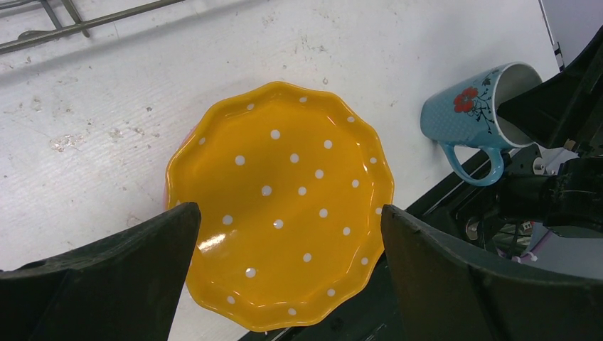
fingertips to the orange dotted plate at (277, 165), forward component along the gripper's axis only (millimetres)?
84 mm
fingertips to the blue mug at (461, 122), forward component along the gripper's axis only (millimetres)?
163 mm
how far sideways is the blue mug at (461, 122) from the tool tip
(Unit: millimetres)
right by 172 mm
Must the end effector translate rightward to align with the orange dotted plate at (277, 165)?
no
